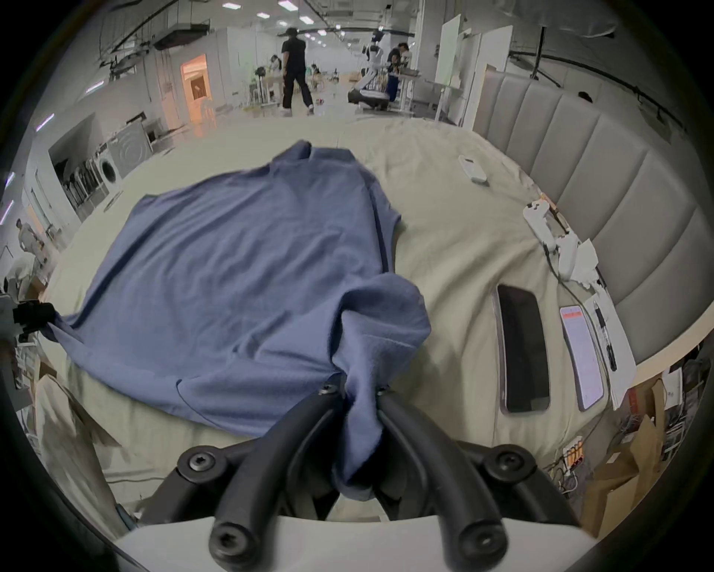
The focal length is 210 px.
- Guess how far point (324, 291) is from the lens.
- 9.1 in from the camera.
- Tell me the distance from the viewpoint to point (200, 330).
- Estimated at 7.7 in.
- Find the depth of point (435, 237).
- 11.4 in from the camera.
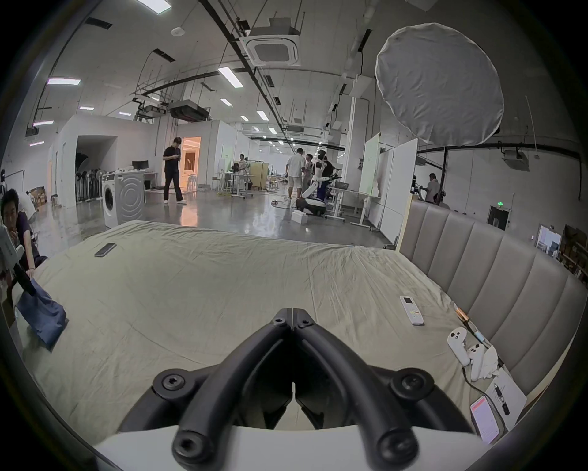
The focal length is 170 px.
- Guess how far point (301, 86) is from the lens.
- 201.6 in from the camera.
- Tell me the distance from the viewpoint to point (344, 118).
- Estimated at 228.3 in.
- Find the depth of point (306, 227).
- 120.7 in from the camera.
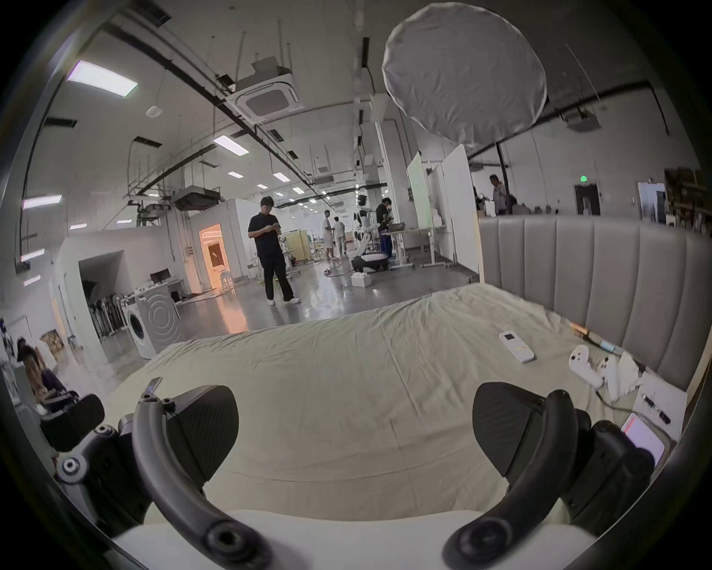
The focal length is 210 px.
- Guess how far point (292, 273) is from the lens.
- 229.0 in from the camera.
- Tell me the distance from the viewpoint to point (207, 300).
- Estimated at 194.2 in.
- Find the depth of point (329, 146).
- 256.9 in from the camera.
